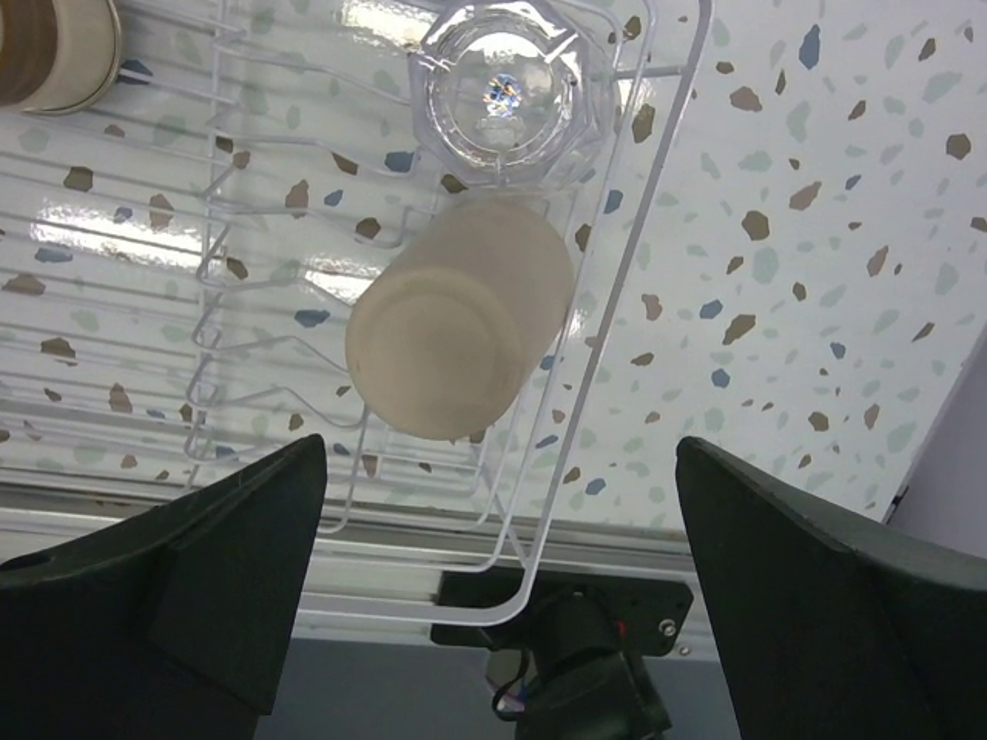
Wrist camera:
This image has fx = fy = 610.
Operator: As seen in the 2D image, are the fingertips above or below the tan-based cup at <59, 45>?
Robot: below
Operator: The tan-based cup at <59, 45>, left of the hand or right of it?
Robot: left
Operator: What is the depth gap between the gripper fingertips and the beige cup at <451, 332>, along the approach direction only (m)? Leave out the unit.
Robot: 0.053
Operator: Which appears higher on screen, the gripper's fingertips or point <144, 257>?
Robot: point <144, 257>
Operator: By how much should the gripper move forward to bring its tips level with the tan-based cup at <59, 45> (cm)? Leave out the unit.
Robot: 16.1
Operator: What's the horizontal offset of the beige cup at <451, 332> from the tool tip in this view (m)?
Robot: left: 0.016
